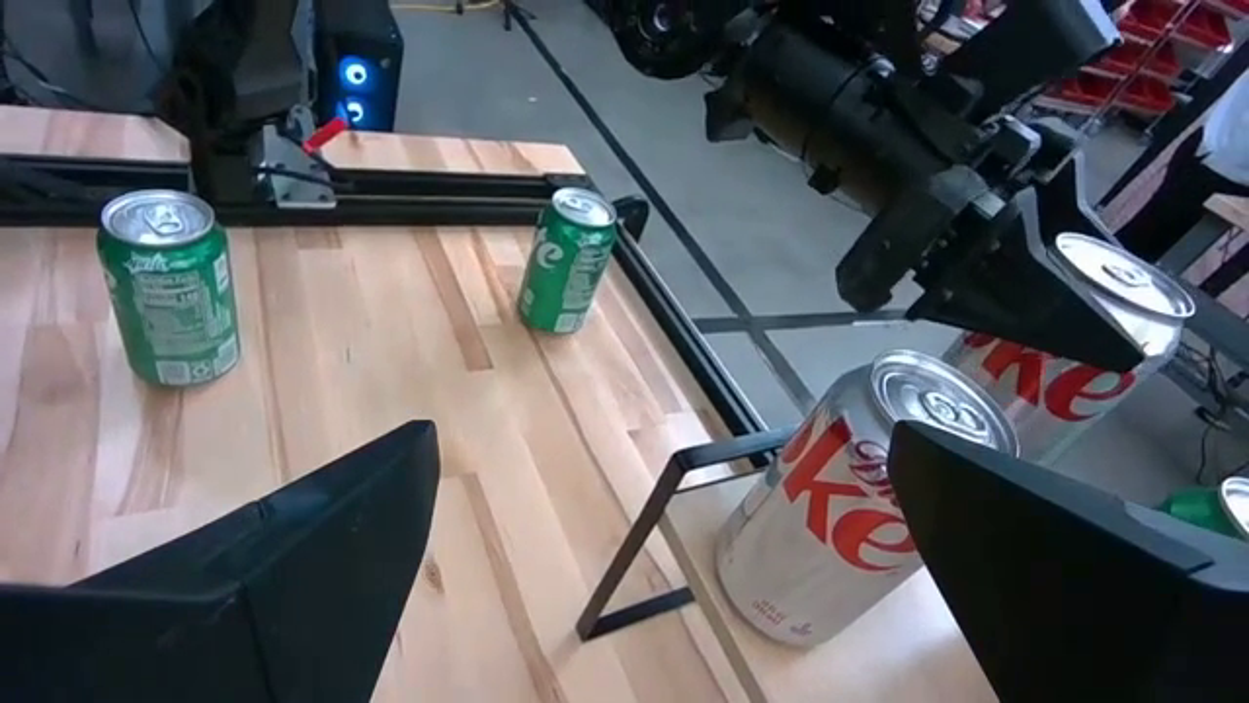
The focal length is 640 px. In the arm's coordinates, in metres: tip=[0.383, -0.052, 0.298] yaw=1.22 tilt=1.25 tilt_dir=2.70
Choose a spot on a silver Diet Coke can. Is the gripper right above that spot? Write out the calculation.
Silver Diet Coke can: at (816, 555)
Where the gripper would land: below the image
Offset right in the image ≈ 0.088 m
Offset up in the image ≈ 0.054 m
Image right, in the arm's axes = (cos(yaw), sin(yaw)) = (cos(1.22), sin(1.22)) = (0.344, 0.939)
Image up, in the arm's axes = (-sin(yaw), cos(yaw)) = (-0.939, 0.344)
Move = offset right * image right + offset up * image up = 0.088 * (0.344, 0.939) + 0.054 * (-0.939, 0.344) = (-0.020, 0.101) m
New position = tip + move = (0.383, -0.052) + (-0.020, 0.101) = (0.363, 0.049) m
Length of the move = sqrt((-0.020)^2 + 0.101^2) = 0.103 m
Lined up (within 0.02 m)? 0.103 >= 0.02, so no
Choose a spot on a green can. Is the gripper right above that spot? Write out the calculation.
Green can: at (162, 245)
Where the gripper would land: below the image
Offset right in the image ≈ -0.235 m
Offset up in the image ≈ 0.235 m
Image right, in the arm's axes = (cos(yaw), sin(yaw)) = (cos(1.22), sin(1.22)) = (0.344, 0.939)
Image up, in the arm's axes = (-sin(yaw), cos(yaw)) = (-0.939, 0.344)
Move = offset right * image right + offset up * image up = -0.235 * (0.344, 0.939) + 0.235 * (-0.939, 0.344) = (-0.302, -0.140) m
New position = tip + move = (0.383, -0.052) + (-0.302, -0.140) = (0.081, -0.192) m
Length of the move = sqrt((-0.302)^2 + (-0.140)^2) = 0.333 m
Lined up (within 0.02 m)? 0.333 >= 0.02, so no
